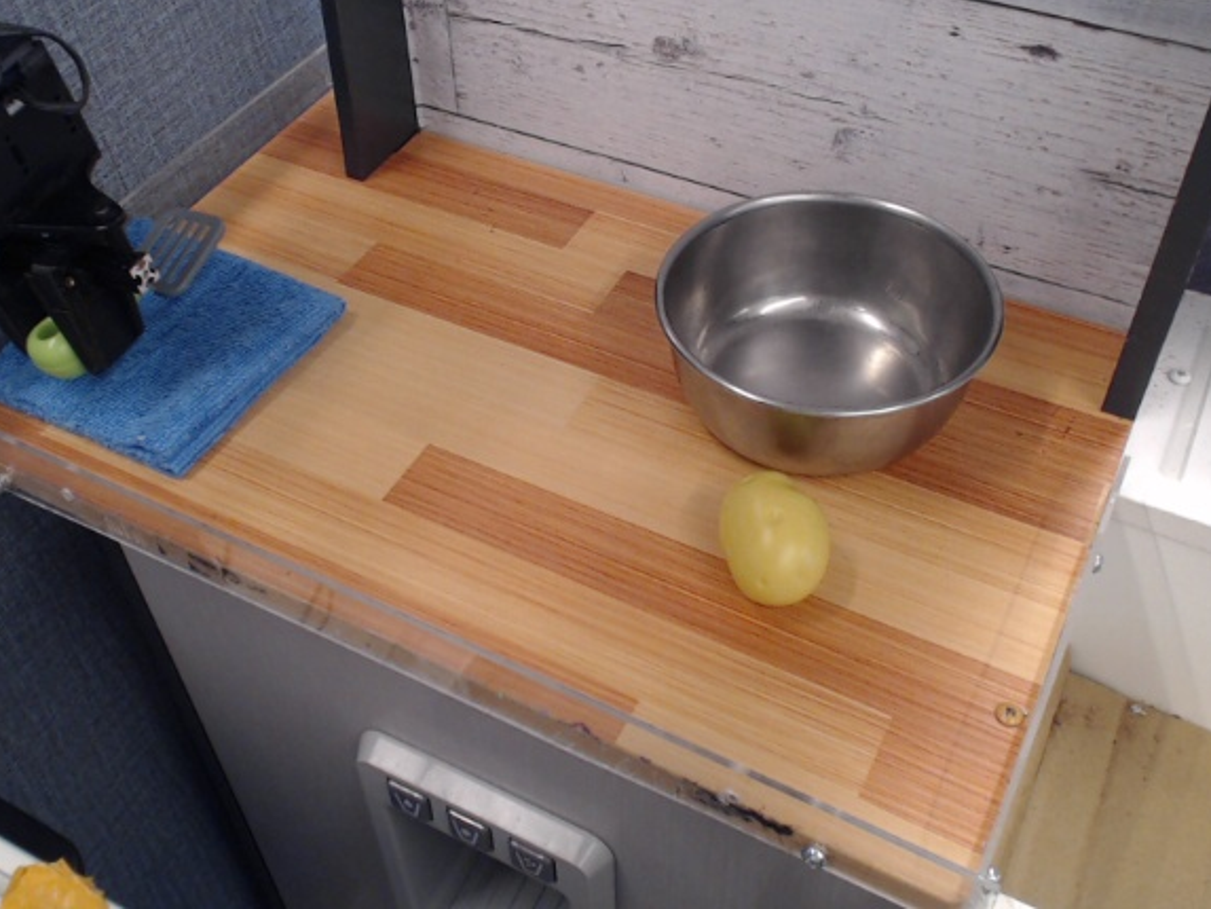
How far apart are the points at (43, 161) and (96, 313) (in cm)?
5.6
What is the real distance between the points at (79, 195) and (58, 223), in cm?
1.5
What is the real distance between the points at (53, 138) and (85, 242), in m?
0.036
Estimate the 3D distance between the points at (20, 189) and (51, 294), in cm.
3.6
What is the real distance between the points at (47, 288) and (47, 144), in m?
0.048
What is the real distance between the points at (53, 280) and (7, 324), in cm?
5.0
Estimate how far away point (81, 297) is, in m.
0.435
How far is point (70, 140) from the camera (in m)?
0.436
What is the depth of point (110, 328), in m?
0.461
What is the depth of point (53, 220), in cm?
41.8
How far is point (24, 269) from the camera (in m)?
0.449
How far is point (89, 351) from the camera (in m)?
0.453
